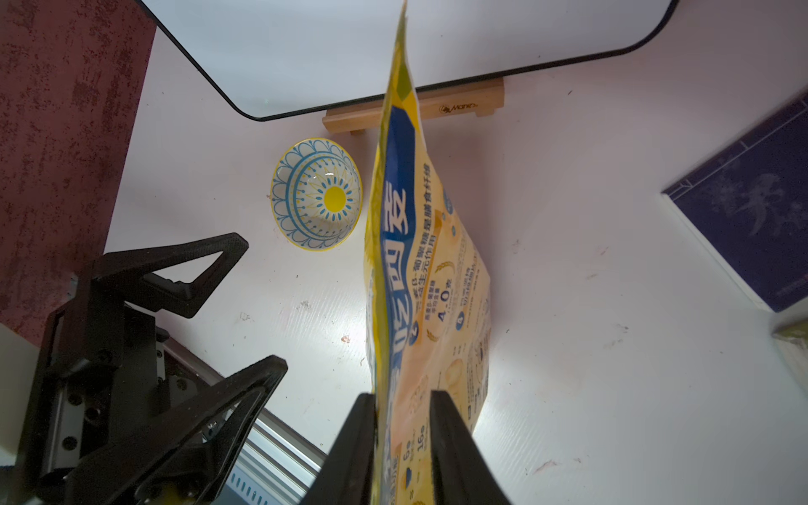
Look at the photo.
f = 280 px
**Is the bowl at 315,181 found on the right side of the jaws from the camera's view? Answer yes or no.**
no

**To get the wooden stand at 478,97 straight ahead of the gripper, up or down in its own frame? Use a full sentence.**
To aim directly at the wooden stand at 478,97, the end effector must shift, in its own frame, up.

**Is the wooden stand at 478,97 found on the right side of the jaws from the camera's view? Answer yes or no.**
yes

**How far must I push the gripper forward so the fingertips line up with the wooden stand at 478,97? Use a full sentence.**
Counting only the direction the gripper points, the wooden stand at 478,97 is ahead of the jaw tips by 24.1 cm.

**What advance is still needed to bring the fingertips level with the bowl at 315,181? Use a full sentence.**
Only counting the approach direction, the bowl at 315,181 is forward of the fingertip plane by 30.5 cm.

